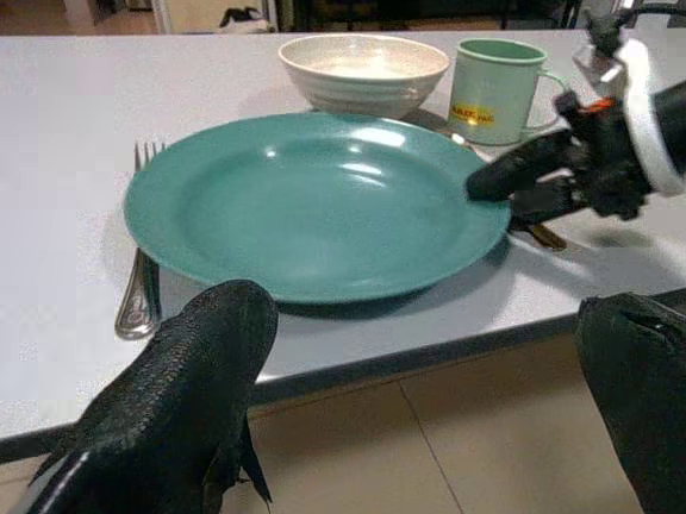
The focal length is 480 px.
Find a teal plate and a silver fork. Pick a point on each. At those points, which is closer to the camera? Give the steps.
Teal plate: at (324, 207), depth ≈ 33.1 cm
Silver fork: at (138, 317), depth ≈ 25.0 cm
Depths: 25.0 < 33.1
Closer to the camera: silver fork
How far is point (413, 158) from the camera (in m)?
0.37
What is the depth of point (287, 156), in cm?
36.8
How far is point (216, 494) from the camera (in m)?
0.07
